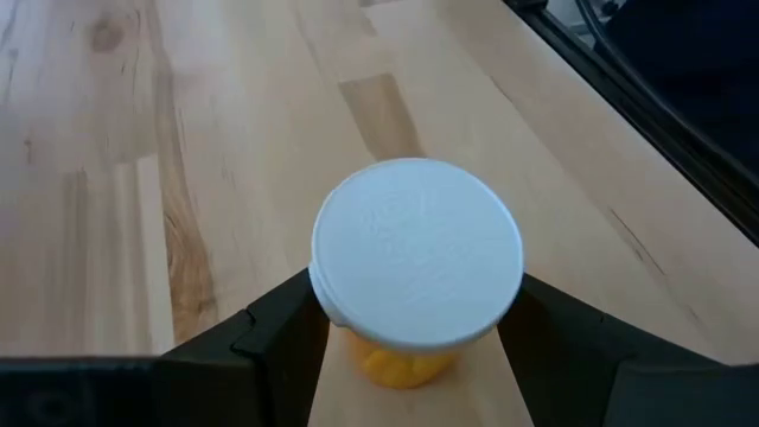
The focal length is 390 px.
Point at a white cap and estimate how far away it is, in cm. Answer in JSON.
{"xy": [418, 266], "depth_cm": 8.0}
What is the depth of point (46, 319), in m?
0.14
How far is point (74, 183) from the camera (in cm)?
17.4
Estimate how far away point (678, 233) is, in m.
0.17
